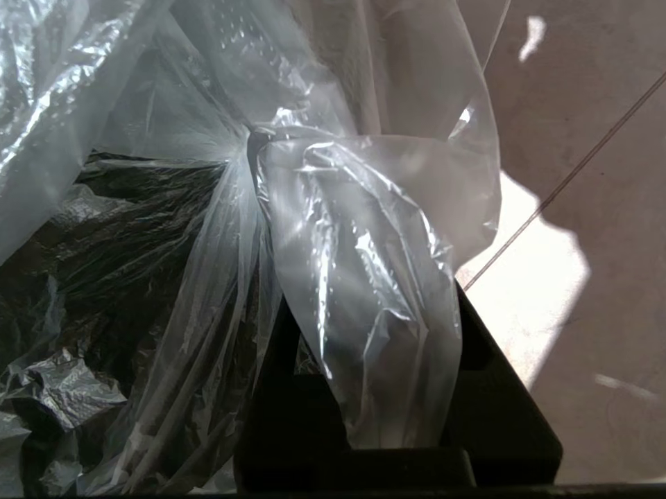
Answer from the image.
distance from camera to the spot at (526, 131) (millimeters): 283
true distance the spot at (610, 163) to the spot at (561, 350) (millimeters): 144
relative depth the spot at (508, 341) wrt the spot at (628, 144) (millimeters): 85
camera depth of the spot at (561, 350) (millimeters): 336
closer to viewer the spot at (505, 118) vs the spot at (596, 423): spot at (505, 118)
the spot at (628, 144) to the spot at (596, 423) straight line (millimeters): 220
